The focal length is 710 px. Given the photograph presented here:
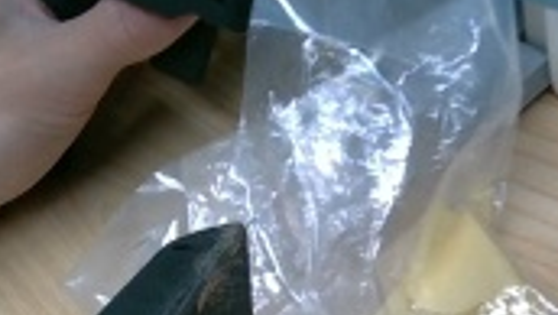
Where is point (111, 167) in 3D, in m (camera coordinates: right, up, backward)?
(-0.057, -0.004, -0.266)

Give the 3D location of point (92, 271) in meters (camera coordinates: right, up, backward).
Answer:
(-0.056, -0.036, -0.230)

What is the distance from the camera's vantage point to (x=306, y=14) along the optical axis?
184 millimetres

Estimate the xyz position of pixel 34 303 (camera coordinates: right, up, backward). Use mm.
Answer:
(-74, -46, -231)

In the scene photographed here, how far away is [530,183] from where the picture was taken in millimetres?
197

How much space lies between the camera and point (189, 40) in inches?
8.85

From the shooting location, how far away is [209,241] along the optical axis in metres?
0.096

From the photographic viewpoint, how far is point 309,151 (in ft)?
0.608

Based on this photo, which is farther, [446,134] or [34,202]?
[34,202]

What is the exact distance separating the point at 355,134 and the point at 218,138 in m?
0.087

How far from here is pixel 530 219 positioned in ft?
0.619

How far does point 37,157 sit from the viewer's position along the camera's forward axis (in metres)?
0.229

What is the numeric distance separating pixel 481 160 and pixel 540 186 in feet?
0.096

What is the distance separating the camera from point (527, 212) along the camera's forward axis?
190mm

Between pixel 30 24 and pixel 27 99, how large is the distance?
0.023m

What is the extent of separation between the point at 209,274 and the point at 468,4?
0.120 m

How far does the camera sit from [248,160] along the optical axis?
0.194m

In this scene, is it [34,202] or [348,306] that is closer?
[348,306]

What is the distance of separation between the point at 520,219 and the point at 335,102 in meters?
0.061

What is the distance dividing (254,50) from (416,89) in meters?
0.043
